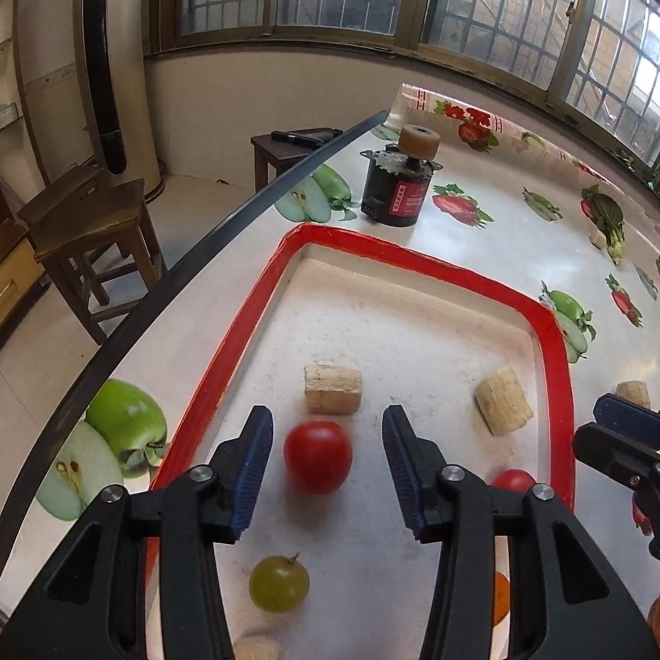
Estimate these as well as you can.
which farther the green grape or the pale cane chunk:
The pale cane chunk.
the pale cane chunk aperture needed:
2.8 cm.
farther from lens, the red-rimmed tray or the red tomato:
The red-rimmed tray.
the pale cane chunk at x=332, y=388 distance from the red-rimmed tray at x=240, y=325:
5.7 cm.
